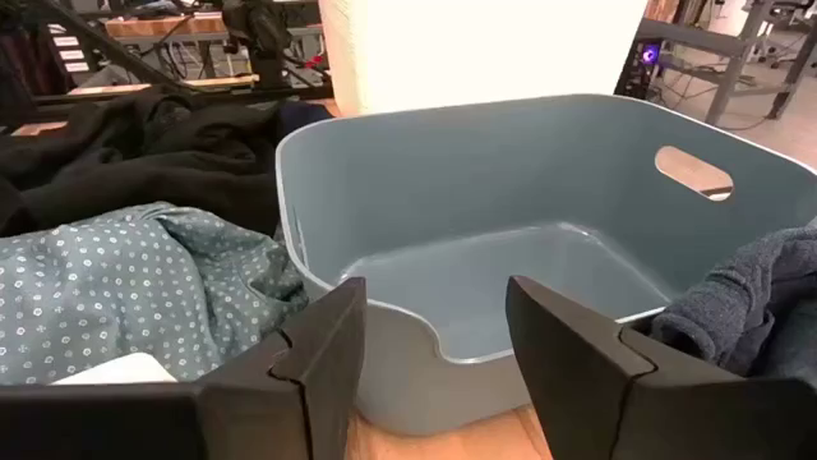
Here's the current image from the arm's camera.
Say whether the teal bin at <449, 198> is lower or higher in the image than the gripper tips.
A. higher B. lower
A.
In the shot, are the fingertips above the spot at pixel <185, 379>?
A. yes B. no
A.
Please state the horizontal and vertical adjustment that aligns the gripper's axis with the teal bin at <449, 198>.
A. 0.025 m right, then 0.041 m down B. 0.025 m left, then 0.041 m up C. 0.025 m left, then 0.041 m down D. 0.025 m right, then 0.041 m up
A.
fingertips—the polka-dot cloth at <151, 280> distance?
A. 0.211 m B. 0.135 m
A.
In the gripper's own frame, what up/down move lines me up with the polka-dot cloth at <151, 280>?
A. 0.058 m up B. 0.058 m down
B.
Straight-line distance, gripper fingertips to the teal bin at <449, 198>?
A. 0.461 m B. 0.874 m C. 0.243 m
C.
